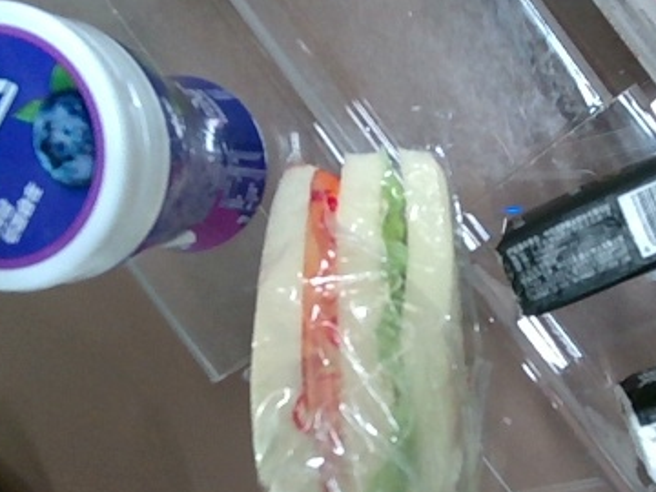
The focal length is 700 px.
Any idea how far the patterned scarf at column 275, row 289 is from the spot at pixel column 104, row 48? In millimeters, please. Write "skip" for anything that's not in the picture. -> skip
does the spot at pixel column 10, row 263 exceed 61 mm in distance from the camera -> Yes
